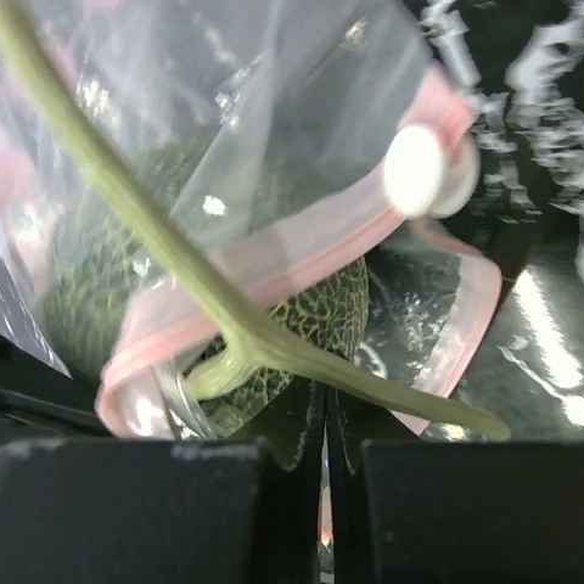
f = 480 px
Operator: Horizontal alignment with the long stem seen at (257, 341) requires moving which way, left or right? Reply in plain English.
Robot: Relative to the gripper, the long stem seen at (257, 341) is on the left.
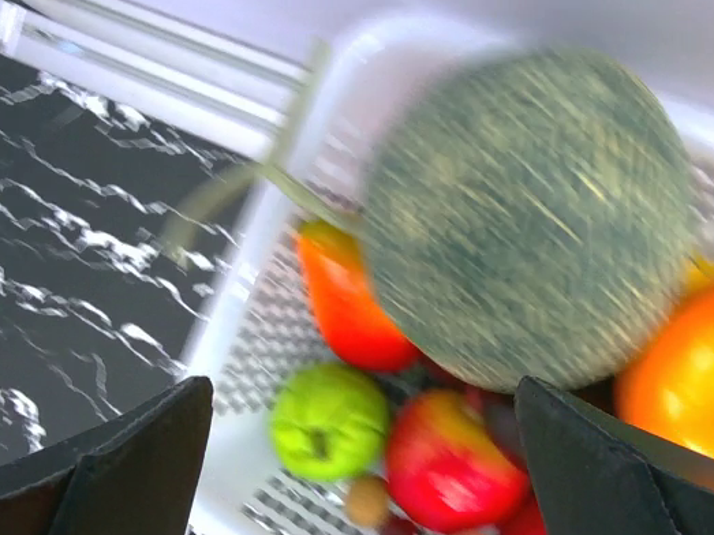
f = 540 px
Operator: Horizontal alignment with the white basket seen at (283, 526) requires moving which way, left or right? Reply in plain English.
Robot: Relative to the gripper, the white basket seen at (283, 526) is on the left.
